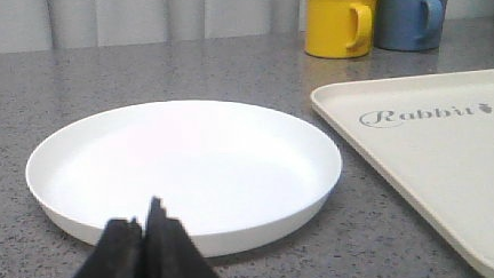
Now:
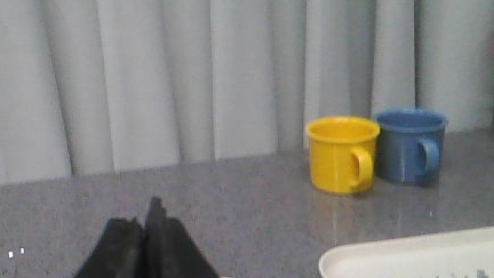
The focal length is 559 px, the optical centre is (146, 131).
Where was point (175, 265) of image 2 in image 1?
on the gripper
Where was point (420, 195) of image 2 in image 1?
[418, 58]
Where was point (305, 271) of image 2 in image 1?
[296, 108]
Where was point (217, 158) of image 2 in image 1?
[207, 36]
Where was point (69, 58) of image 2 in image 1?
out of view
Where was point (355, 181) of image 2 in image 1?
[351, 40]
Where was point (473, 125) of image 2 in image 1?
[475, 12]
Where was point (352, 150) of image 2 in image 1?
[352, 4]
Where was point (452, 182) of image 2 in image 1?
[453, 49]
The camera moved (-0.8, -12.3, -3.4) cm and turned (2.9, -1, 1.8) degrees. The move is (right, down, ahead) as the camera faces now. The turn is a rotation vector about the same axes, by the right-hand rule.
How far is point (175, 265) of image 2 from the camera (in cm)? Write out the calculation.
In image 1: it moves with the camera, so can't triangulate
Depth by eye ~ 9.6 cm
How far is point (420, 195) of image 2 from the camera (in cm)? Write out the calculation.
In image 1: (418, 58)
Lens distortion: small
Corrected for the turn = (418, 58) rotated by (-2.9, 1, -1.8) degrees = (427, 77)
Shift in y = 77 - 195 = -118 px
Pixels from centre = 77 - 131 = -54 px
Depth = (focal length * move down - pixels from centre * move ahead) / shift = (559 * (-12.3) - (-54) * (-3.4)) / (-118) = (-6875.7 - 183.6) / (-118) = -7059.3 / (-118) = 59.8 cm
